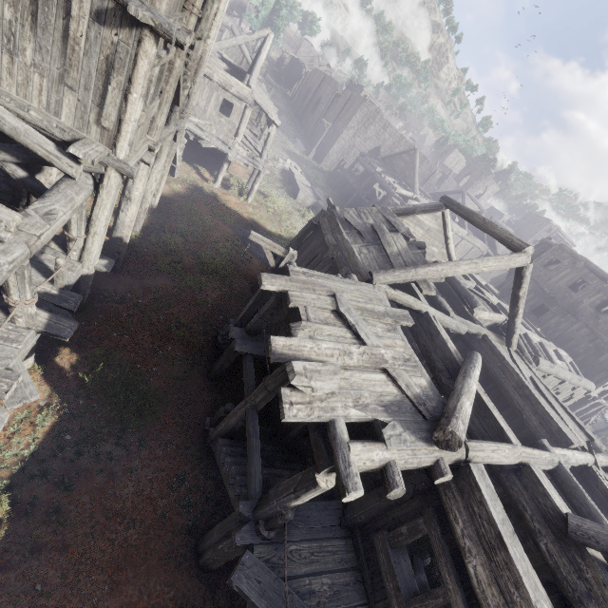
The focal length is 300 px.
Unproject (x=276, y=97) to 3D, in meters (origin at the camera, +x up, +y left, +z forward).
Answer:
(37.36, 4.90, 54.97)

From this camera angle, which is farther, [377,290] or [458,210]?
[458,210]

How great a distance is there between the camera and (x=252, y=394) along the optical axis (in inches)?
285

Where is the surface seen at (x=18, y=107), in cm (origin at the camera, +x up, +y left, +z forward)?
(391, 569, 605)

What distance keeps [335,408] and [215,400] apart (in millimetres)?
5992

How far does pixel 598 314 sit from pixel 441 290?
13980 millimetres

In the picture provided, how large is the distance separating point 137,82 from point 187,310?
7.34 metres

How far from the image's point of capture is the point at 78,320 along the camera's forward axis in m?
8.97

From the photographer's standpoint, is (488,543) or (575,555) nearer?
(488,543)

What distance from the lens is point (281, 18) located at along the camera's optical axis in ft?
185

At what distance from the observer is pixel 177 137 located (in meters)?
12.4

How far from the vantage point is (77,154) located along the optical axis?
618cm

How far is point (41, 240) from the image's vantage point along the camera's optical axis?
5516 millimetres

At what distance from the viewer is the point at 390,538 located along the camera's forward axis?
582cm

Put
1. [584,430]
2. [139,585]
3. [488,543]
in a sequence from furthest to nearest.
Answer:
[584,430] > [139,585] > [488,543]

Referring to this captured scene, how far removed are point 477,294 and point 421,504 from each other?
11609mm

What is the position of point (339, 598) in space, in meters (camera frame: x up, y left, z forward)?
(-5.36, -0.65, 5.54)

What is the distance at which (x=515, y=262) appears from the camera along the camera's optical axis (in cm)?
933

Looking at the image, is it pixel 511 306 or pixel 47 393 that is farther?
pixel 511 306

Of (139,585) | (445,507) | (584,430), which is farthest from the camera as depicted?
(584,430)

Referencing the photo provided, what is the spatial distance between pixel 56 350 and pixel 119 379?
1906 millimetres

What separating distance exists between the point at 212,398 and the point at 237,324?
8.42 feet

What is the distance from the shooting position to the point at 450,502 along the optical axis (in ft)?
17.0
